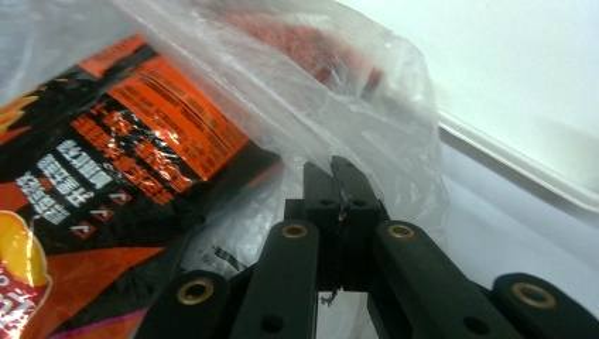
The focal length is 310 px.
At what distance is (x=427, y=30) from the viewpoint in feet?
0.69

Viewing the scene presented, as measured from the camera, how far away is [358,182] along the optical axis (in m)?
0.09

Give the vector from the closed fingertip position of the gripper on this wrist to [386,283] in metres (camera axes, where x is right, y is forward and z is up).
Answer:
(0.011, -0.044, -0.019)

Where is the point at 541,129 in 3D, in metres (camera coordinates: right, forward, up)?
(0.128, 0.161, 0.021)

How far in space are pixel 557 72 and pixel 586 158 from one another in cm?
5.7

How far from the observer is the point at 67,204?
0.11m

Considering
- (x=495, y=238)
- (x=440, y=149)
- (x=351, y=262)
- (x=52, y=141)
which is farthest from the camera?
(x=440, y=149)

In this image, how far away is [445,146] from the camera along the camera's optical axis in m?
0.17

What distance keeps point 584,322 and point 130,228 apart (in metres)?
0.13

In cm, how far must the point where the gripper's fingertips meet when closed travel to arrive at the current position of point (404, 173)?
5.7

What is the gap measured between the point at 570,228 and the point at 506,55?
0.356ft

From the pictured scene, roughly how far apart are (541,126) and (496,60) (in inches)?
2.03

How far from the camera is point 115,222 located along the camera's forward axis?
117mm

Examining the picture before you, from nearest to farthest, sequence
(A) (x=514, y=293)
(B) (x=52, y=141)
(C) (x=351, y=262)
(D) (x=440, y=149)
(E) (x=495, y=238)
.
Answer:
(A) (x=514, y=293), (C) (x=351, y=262), (B) (x=52, y=141), (E) (x=495, y=238), (D) (x=440, y=149)

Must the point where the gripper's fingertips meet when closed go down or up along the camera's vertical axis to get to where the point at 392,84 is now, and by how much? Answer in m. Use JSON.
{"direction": "up", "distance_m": 0.055}

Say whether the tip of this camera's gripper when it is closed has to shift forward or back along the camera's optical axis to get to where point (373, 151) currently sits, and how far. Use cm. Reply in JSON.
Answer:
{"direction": "forward", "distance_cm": 3.8}

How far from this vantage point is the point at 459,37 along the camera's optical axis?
201 millimetres

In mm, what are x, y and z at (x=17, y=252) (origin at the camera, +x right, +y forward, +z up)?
(-97, 105, -29)

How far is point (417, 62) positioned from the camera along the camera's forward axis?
0.19 metres

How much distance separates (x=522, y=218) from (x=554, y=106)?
70 mm

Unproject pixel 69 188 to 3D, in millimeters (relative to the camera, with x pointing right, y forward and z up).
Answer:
(-86, 114, -7)

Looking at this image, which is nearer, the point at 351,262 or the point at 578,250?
the point at 351,262

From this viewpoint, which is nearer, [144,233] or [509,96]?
[144,233]

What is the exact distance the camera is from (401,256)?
6.3 centimetres

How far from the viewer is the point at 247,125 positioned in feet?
0.42

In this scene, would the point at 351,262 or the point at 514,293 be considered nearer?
the point at 514,293

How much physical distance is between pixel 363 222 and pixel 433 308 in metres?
0.03
